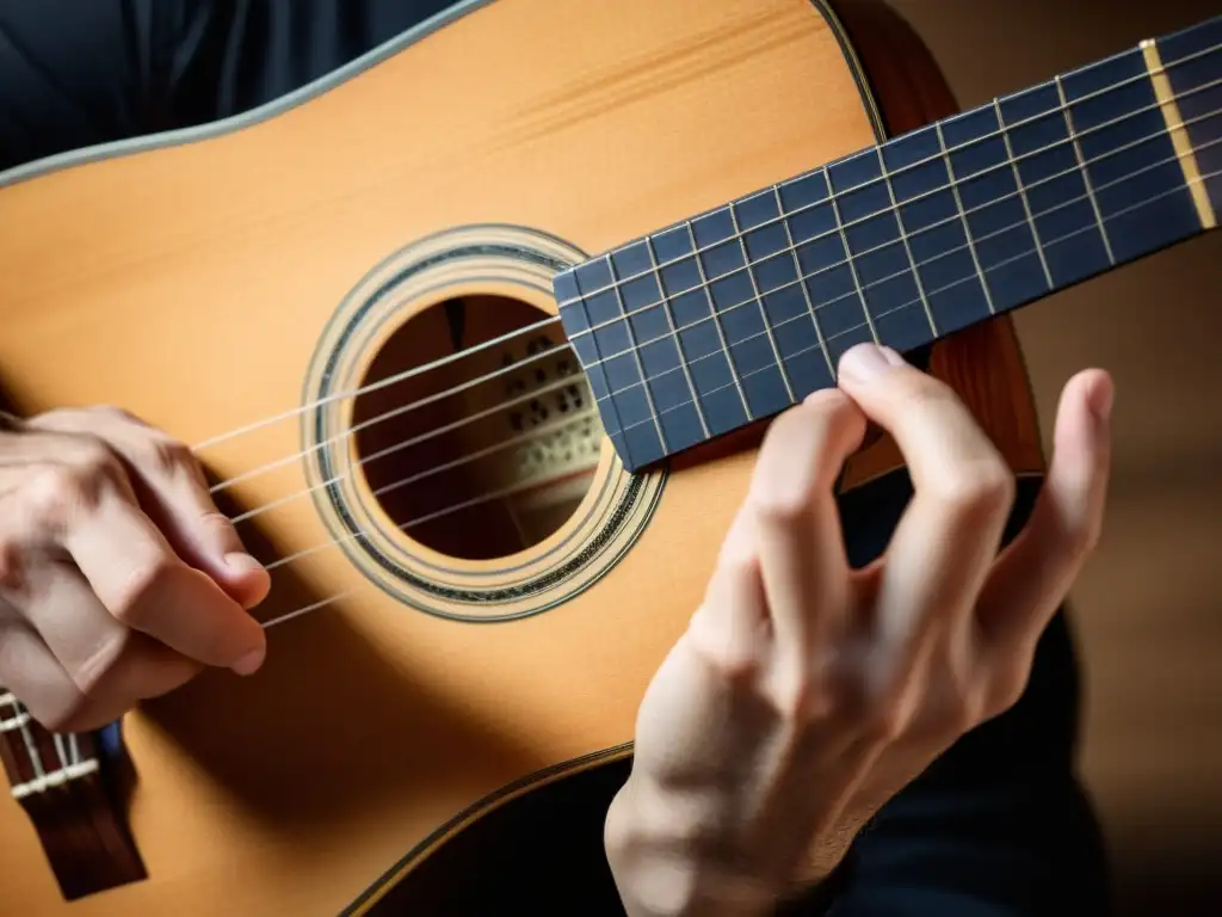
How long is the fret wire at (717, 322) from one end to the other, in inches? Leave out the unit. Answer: 2.2
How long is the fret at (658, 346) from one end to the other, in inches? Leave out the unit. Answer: 2.3
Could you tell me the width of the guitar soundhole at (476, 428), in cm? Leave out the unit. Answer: 9.2
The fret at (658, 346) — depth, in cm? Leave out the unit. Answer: 35.7
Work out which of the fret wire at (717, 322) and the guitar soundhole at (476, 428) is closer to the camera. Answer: fret wire
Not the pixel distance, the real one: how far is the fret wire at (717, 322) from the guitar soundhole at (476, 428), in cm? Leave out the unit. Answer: 14.3
